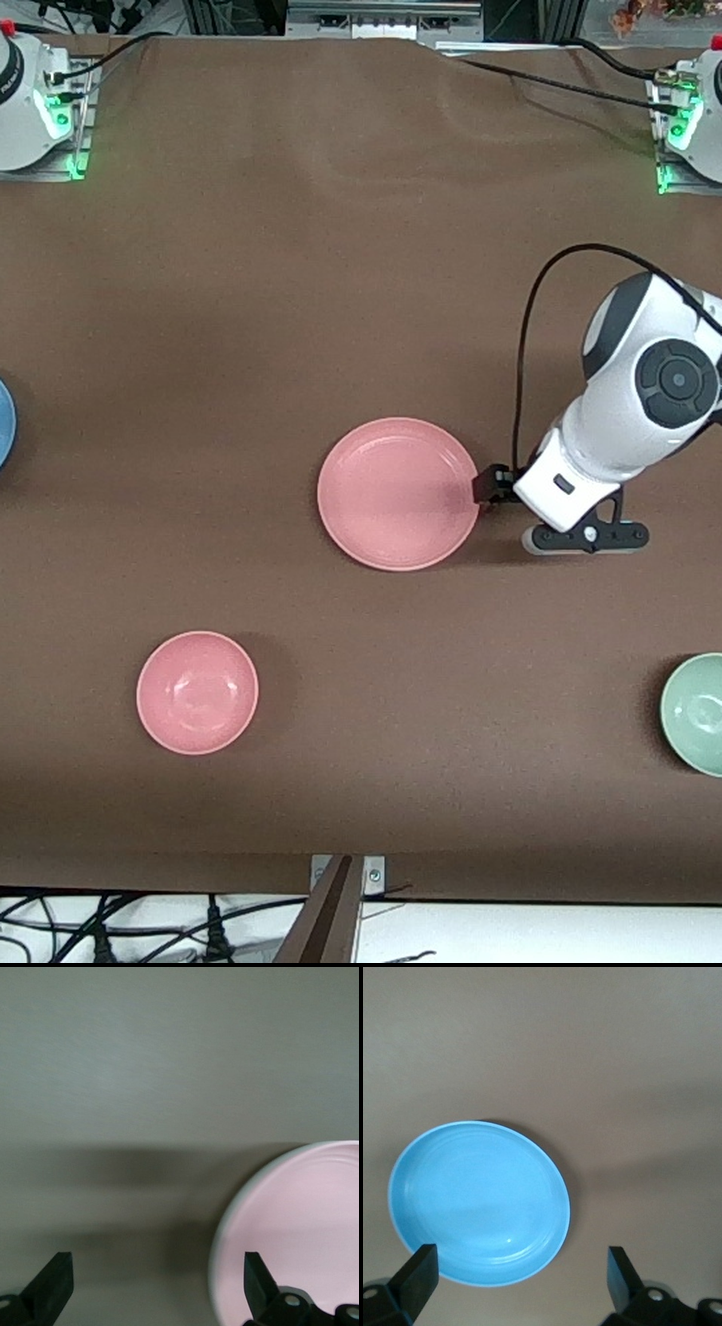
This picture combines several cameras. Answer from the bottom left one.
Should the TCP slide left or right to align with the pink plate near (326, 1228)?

right

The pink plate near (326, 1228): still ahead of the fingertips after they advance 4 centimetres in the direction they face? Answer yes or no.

Yes.

